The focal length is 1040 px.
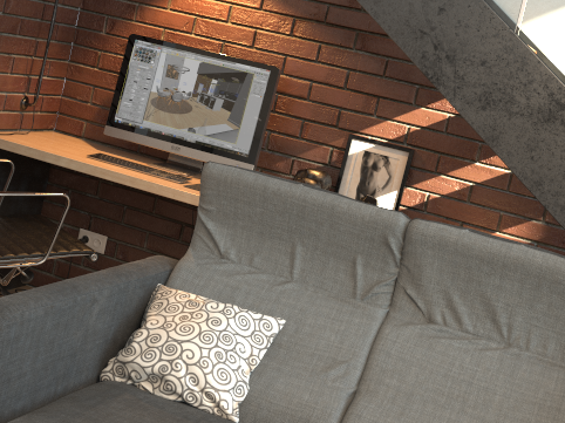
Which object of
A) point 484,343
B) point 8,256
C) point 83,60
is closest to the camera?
point 484,343

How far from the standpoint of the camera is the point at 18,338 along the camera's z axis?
2382 millimetres

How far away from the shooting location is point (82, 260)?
15.9ft

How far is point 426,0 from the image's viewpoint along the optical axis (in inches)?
119

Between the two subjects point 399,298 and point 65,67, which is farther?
point 65,67

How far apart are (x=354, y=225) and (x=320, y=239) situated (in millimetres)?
123

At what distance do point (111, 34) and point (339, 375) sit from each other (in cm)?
240

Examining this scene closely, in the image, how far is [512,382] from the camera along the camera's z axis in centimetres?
283

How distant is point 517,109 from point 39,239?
6.16ft

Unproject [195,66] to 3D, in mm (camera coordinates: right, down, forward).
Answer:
(-373, -622, 4406)

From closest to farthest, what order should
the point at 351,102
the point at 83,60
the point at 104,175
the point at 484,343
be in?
the point at 484,343 → the point at 104,175 → the point at 351,102 → the point at 83,60

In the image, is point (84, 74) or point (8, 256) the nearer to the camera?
point (8, 256)

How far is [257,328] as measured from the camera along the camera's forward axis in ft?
9.54

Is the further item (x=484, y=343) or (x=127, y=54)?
(x=127, y=54)

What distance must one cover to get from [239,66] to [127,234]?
98cm

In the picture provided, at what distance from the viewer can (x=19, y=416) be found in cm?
249

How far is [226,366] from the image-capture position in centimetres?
278

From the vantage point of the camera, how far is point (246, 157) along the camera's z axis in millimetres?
4324

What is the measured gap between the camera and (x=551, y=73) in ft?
9.63

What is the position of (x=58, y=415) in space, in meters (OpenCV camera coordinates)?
(-0.53, 0.48, 2.45)

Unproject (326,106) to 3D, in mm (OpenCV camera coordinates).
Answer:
(185, -448, 4403)

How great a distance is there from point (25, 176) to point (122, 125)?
1.75 ft

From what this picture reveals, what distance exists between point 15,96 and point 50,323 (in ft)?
7.07
